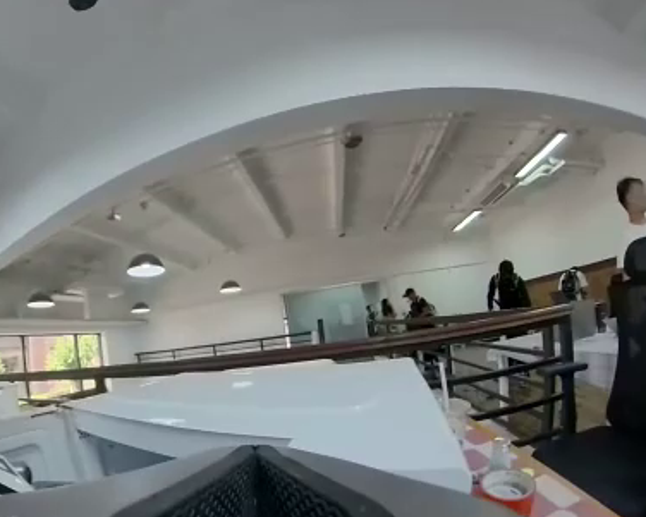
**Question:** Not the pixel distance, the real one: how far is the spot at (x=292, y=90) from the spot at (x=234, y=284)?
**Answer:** Approx. 4.58 m.

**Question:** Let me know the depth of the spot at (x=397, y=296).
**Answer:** Approx. 5.50 m.

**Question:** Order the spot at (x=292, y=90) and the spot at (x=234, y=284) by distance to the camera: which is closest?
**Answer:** The spot at (x=292, y=90).

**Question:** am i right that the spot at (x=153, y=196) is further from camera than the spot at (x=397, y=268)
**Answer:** No.

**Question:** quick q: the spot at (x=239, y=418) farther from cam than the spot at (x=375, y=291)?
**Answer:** No.

